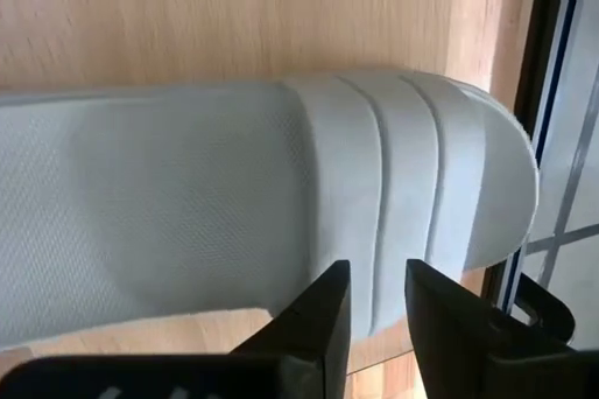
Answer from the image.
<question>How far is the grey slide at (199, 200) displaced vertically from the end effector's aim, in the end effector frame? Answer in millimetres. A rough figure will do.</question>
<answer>Up by 15 mm</answer>
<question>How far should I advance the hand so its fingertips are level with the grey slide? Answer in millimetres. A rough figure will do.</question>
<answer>Around 24 mm</answer>
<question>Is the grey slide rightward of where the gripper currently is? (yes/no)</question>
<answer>No</answer>
